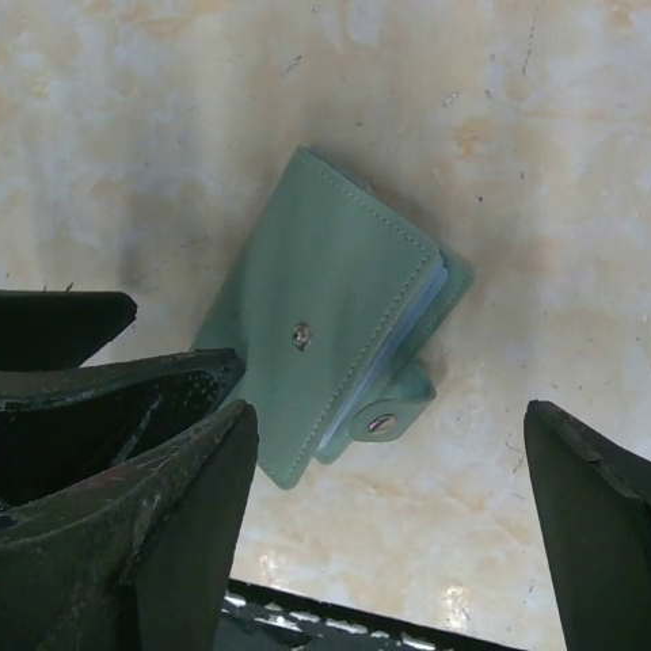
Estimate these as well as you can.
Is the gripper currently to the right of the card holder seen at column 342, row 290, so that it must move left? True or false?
true
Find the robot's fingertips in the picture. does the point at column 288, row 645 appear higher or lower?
lower
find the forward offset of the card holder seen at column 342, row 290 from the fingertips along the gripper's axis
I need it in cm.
5.7 cm
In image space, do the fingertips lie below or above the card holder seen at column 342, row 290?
below
